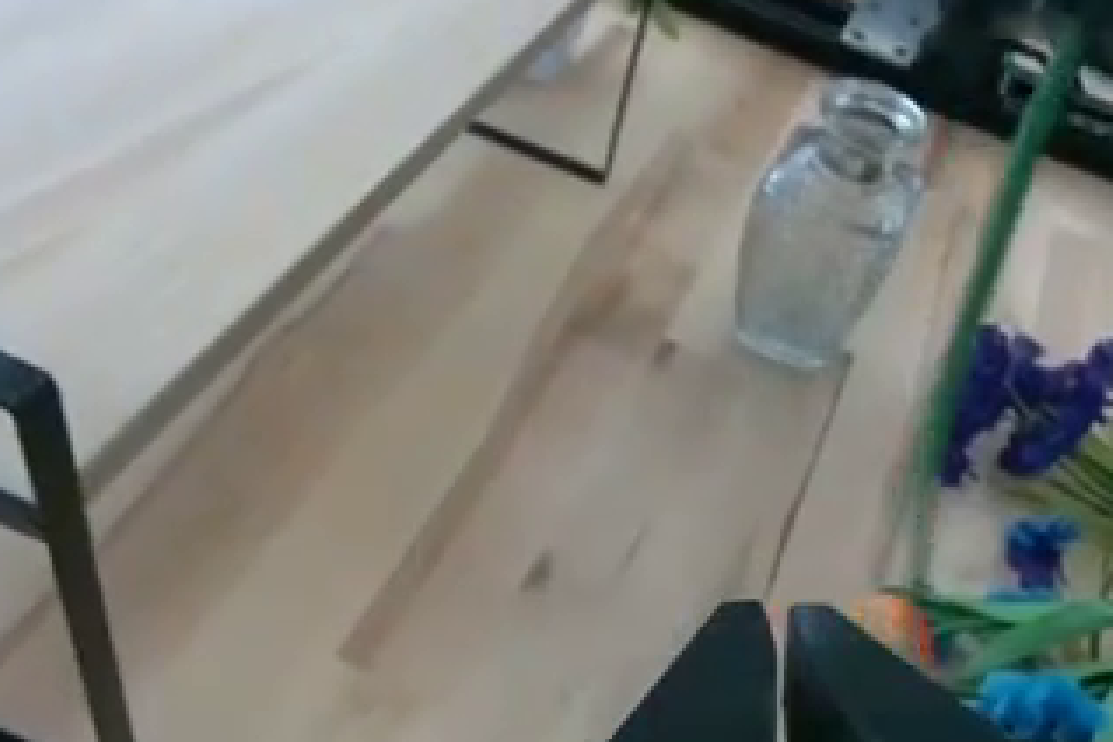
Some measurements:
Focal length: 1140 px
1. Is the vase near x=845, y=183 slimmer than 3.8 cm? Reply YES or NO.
NO
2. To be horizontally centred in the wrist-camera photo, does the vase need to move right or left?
Left
